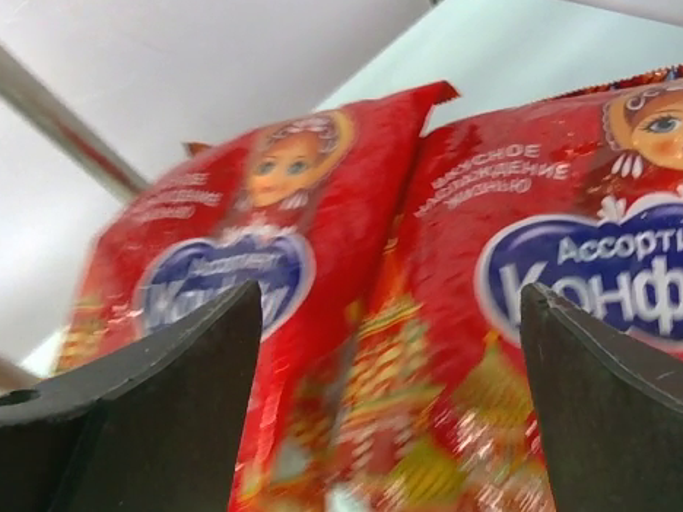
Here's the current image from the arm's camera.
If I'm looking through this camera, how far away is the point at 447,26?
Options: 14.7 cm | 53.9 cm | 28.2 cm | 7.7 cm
53.9 cm
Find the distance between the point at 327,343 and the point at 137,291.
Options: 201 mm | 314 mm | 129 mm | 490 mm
129 mm
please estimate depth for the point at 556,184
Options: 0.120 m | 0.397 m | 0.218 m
0.218 m
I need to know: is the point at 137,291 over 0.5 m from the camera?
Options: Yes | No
No
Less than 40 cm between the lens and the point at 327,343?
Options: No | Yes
Yes
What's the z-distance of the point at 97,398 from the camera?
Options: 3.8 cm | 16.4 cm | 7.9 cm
7.9 cm
